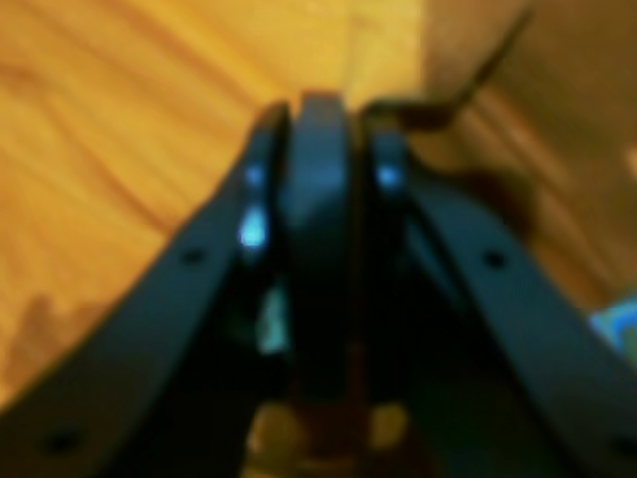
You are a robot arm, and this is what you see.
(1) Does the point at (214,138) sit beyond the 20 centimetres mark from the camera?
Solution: no
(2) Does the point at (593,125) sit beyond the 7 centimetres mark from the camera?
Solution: yes
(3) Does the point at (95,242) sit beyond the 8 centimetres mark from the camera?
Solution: yes
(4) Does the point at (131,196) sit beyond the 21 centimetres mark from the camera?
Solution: no
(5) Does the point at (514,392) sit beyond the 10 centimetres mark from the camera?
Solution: no
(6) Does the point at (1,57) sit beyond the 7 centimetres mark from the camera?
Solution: yes
